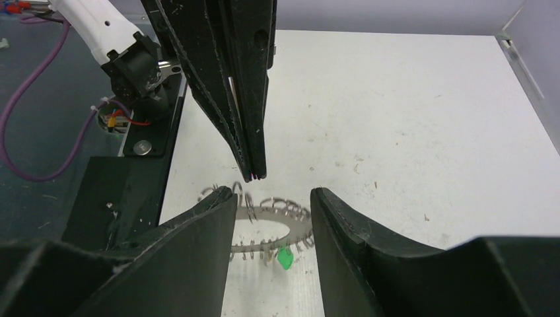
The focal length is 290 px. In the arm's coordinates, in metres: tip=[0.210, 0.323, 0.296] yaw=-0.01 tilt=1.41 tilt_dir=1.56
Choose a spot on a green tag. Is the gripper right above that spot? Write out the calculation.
Green tag: pixel (284, 257)
Where the gripper would land: (268, 278)
Offset right in the picture ≈ 0.023 m
Offset up in the picture ≈ 0.028 m
Picture right, in the arm's axes = (cos(yaw), sin(yaw)) = (cos(-0.01), sin(-0.01)) = (1.000, -0.010)
Picture up, in the arm's axes = (-sin(yaw), cos(yaw)) = (0.010, 1.000)
Move = offset right · picture right + offset up · picture up = 0.023 · (1.000, -0.010) + 0.028 · (0.010, 1.000) = (0.023, 0.028) m
Goal = tip + move = (0.210, 0.323) + (0.023, 0.028) = (0.233, 0.351) m
Distance to move = √(0.023² + 0.028²) = 0.036 m
Lined up (within 0.02 m)? 0.036 ≥ 0.02, so no
